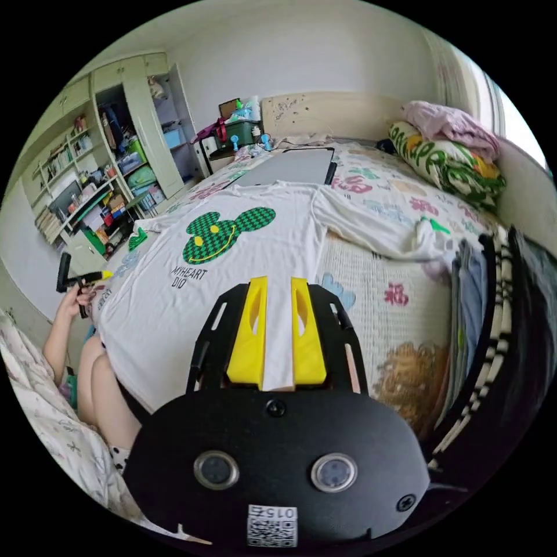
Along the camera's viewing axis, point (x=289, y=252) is 0.345 m out.
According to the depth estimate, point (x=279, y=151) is 1.216 m from the camera.
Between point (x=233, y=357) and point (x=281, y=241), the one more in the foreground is point (x=233, y=357).
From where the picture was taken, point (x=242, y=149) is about 1.390 m away.
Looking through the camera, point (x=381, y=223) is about 0.354 m away.
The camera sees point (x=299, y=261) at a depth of 0.327 m.
